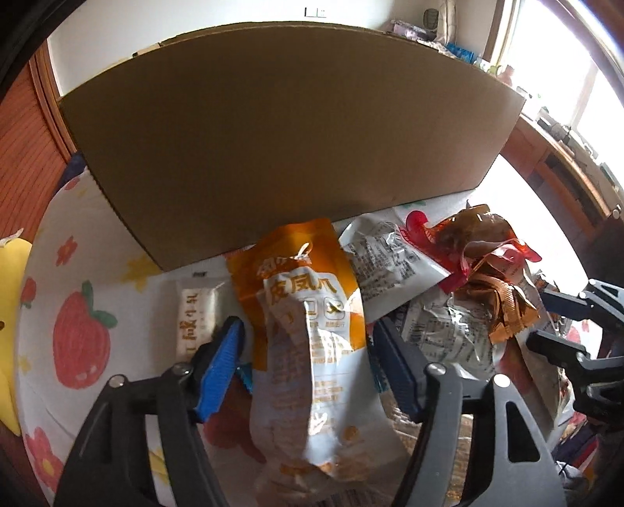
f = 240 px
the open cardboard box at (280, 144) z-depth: 94 millimetres
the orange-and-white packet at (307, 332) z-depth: 93 millimetres
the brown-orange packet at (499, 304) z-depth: 110 millimetres
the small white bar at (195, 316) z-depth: 108 millimetres
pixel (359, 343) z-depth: 102 millimetres
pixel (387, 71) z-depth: 74 millimetres
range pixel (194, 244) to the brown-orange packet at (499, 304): 186 millimetres
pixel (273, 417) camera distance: 80 millimetres
